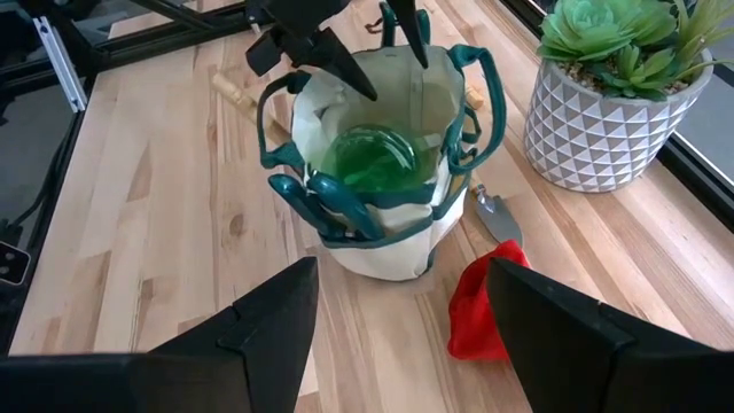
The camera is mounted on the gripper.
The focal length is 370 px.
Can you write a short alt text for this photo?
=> Black robot grippers work around a cream and green tool bag on a table.
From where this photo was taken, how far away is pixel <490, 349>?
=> 0.280 m.
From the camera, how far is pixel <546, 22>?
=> 0.327 m.
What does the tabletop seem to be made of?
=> Light-coloured wood
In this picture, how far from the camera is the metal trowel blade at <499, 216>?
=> 0.389 m.
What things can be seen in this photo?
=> A cream and green bag holding a green see-through item, tools with green handles, a trowel, a red cloth item, a potted succulent and black robot grippers are on or around a table.
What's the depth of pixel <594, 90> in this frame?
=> 0.304 m.
